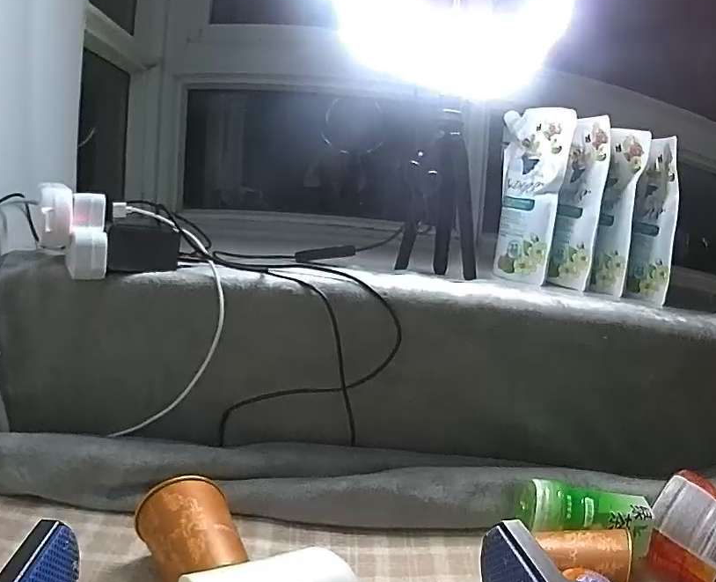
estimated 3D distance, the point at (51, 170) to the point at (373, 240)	73.0cm
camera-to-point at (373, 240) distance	121.0cm
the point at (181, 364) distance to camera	44.8cm
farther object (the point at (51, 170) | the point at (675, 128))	The point at (675, 128)
